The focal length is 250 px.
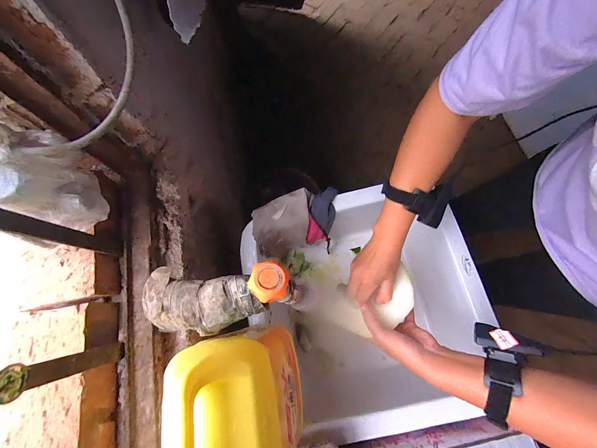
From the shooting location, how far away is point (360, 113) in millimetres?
1514

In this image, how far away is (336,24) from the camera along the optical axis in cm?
163.1

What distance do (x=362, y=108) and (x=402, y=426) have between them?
149.9cm

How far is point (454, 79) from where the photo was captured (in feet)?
0.96

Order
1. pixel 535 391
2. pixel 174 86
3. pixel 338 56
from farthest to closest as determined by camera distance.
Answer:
pixel 338 56 → pixel 174 86 → pixel 535 391

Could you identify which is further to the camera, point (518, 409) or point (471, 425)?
point (471, 425)

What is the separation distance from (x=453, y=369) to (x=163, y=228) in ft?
1.56

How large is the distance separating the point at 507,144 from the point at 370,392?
24.71 inches

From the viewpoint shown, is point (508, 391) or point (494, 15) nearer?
point (494, 15)

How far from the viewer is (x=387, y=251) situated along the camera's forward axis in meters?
0.41

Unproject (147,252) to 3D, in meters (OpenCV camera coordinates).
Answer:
(-0.232, 0.044, 0.389)

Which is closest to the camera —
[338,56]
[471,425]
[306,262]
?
[471,425]

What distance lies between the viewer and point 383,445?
0.45 metres

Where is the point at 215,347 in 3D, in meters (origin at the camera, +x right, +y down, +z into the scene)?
(-0.094, 0.139, 0.286)

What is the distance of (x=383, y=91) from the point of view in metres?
1.49

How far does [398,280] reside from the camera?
0.44m

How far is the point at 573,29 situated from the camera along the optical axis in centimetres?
19.6

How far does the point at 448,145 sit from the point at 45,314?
576 millimetres

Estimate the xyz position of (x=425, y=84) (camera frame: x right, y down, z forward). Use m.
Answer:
(0.738, -0.813, 1.478)

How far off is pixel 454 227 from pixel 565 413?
1.069 ft

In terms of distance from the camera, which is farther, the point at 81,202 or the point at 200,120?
the point at 200,120

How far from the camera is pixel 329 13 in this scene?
64.62 inches

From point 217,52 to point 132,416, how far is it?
1.51 meters
